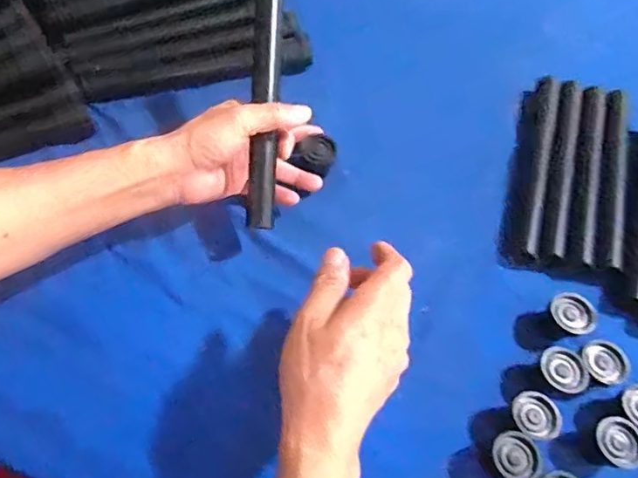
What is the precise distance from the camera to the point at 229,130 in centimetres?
42.4

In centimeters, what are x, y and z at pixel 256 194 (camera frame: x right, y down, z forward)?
(-5.5, -3.8, 44.5)

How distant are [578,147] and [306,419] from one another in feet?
1.336

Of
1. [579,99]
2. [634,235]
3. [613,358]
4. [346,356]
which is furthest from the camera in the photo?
[579,99]

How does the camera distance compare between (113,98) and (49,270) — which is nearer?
(49,270)

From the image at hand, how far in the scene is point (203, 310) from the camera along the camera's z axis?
45.4 cm

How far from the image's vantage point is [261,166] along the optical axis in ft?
1.459

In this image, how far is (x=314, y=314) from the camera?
329 millimetres

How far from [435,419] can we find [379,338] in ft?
0.514

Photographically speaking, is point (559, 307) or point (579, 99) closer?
point (559, 307)

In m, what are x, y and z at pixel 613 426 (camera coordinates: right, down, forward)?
(0.220, 0.142, 0.410)

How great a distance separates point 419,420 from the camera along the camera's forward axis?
437mm

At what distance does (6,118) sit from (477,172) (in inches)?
18.79

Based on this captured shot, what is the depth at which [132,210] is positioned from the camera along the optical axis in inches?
16.32

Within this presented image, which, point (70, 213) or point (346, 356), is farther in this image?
point (70, 213)

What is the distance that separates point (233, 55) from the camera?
57.0 cm

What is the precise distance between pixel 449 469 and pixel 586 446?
0.356ft

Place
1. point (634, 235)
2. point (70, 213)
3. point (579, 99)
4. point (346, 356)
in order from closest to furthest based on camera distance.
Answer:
point (346, 356), point (70, 213), point (634, 235), point (579, 99)

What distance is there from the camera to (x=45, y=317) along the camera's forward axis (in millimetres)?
430

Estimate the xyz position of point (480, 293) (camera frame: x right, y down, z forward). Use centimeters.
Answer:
(14.4, 5.0, 48.5)

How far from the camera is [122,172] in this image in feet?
1.313

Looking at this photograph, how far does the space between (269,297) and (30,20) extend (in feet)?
1.259

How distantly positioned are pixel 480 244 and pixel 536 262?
0.049m
